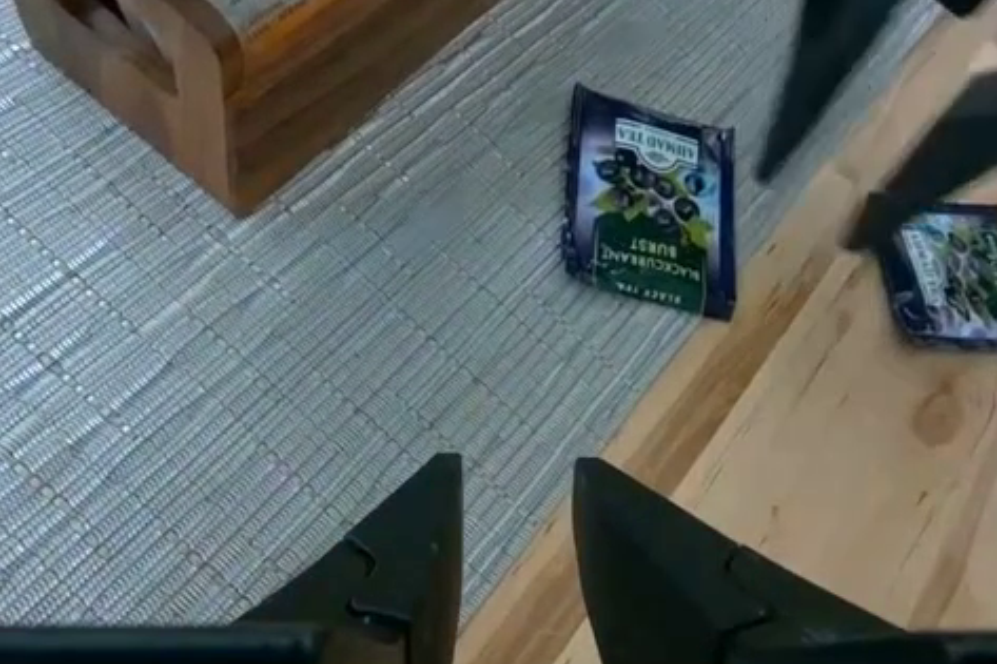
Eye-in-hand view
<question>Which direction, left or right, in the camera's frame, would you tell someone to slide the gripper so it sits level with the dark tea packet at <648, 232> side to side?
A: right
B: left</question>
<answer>A</answer>
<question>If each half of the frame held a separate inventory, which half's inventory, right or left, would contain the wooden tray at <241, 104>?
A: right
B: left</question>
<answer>B</answer>
